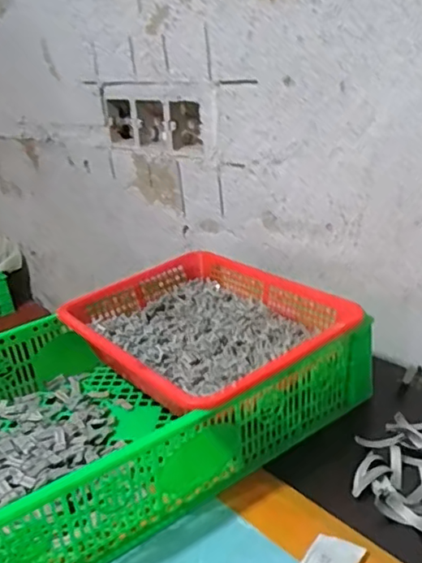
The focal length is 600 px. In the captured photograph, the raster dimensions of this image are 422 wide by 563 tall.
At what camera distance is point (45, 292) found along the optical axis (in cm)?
149.8

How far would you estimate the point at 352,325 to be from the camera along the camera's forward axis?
59.6 cm

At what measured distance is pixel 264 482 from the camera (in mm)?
547

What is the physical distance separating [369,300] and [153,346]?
27.0 centimetres

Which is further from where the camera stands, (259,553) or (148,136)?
(148,136)

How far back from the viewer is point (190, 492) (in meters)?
0.528

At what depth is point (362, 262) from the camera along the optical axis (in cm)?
72.8

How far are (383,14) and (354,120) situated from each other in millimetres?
106

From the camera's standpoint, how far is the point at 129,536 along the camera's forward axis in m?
0.498

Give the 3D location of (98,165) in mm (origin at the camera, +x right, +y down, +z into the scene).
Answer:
(-206, -211, 1112)

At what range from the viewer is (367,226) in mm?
706

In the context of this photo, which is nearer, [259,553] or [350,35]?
[259,553]

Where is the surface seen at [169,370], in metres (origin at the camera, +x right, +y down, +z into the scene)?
(-0.047, 0.100, 0.663)

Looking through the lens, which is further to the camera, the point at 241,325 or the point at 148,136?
the point at 148,136

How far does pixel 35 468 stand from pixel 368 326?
0.361 m

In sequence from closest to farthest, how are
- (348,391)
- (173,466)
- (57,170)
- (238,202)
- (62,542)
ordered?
(62,542), (173,466), (348,391), (238,202), (57,170)

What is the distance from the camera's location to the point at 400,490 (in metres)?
0.524

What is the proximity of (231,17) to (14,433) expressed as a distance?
545 millimetres

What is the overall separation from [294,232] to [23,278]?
0.932m

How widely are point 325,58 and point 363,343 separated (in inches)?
11.98

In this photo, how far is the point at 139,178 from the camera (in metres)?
1.025

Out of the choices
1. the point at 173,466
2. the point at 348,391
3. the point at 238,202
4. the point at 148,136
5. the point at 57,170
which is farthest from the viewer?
the point at 57,170

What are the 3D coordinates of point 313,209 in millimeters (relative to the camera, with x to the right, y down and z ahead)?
(128, -90, 756)
